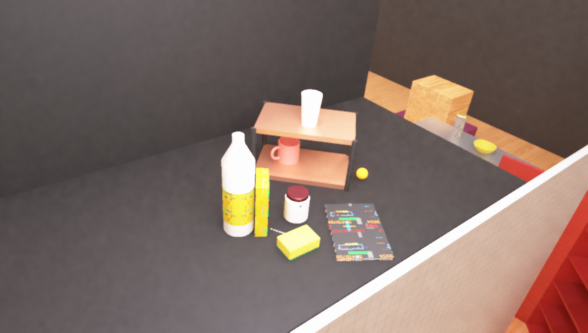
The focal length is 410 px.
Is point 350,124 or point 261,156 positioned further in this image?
point 261,156

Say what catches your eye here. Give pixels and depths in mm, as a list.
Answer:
- book (357, 232): 1224 mm
- mug (287, 152): 1457 mm
- cup (310, 107): 1311 mm
- sponge (297, 243): 1129 mm

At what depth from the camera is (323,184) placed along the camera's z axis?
1.416 meters

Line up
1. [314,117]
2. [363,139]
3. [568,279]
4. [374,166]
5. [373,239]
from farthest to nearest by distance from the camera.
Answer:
[568,279], [363,139], [374,166], [314,117], [373,239]

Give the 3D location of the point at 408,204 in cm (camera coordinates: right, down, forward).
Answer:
(37.9, 12.6, 137.3)

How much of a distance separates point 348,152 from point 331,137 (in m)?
0.260

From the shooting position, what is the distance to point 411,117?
2669 millimetres

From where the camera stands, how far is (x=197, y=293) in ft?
3.327

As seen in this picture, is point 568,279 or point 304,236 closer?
point 304,236

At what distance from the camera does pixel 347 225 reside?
1.249m

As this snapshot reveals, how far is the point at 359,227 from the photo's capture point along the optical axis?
1.245 meters

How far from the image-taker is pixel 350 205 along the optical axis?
1.329 m

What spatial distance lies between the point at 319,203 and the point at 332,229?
136 millimetres

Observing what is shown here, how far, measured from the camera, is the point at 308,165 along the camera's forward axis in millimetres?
1494

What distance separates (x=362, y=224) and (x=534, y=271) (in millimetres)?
775

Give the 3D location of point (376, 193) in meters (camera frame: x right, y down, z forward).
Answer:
(0.284, 0.091, 1.413)

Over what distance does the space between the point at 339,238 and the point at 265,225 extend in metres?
0.219

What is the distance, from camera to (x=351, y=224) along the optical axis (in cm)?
125.3
